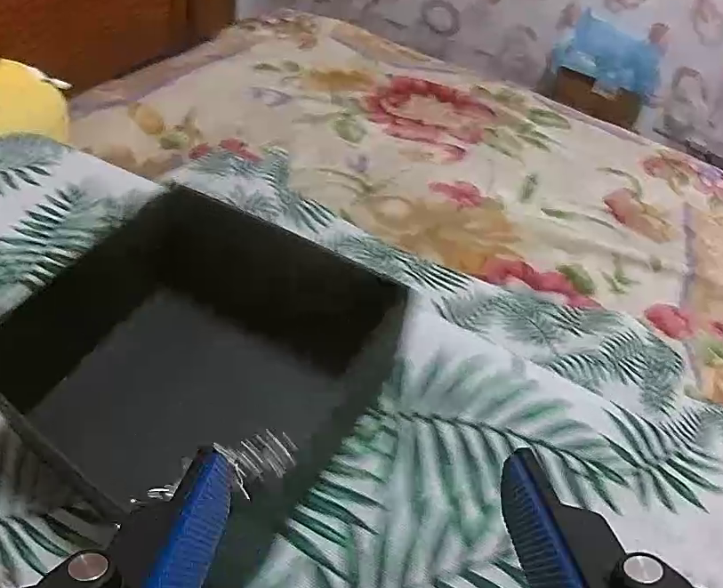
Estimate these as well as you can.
is the spot at (339,93) nearer to camera compared to the spot at (517,440)
a: Yes b: No
Answer:
b
How far from the camera would you say the spot at (53,438) is?
a: 20.3 centimeters b: 11.4 centimeters
Answer:
a
So which is further, the spot at (238,548) or the spot at (684,385)?
a: the spot at (684,385) b: the spot at (238,548)
Answer:
a
Distance of the spot at (410,262) from the lens?
a: 71.1 centimeters b: 117.9 centimeters c: 42.9 centimeters
Answer:
a
the spot at (508,255) further than 170 centimeters from cam
a: Yes b: No
Answer:
b
If you measured straight from the spot at (238,548) to the spot at (410,262) with a ruler, what would you get?
a: 33.9 centimeters b: 58.1 centimeters
Answer:
b
